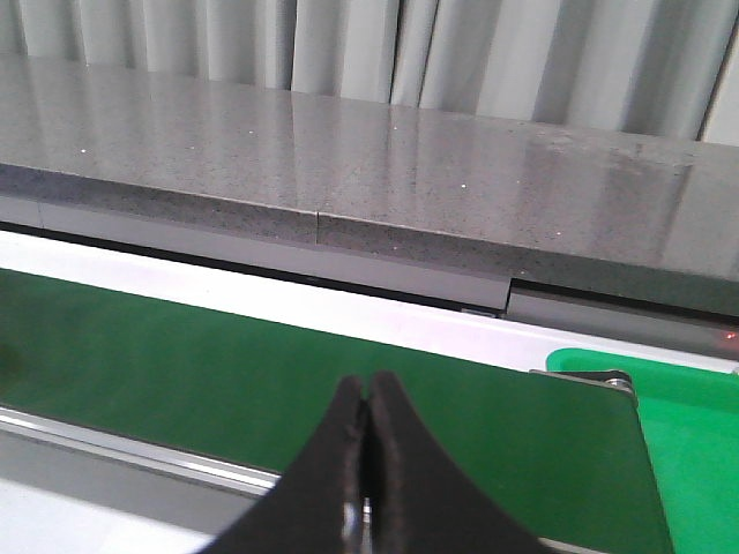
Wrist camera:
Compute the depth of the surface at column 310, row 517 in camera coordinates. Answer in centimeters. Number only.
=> 6.6
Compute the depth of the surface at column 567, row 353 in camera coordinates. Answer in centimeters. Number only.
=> 53.6
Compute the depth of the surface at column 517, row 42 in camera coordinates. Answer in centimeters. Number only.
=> 110.2
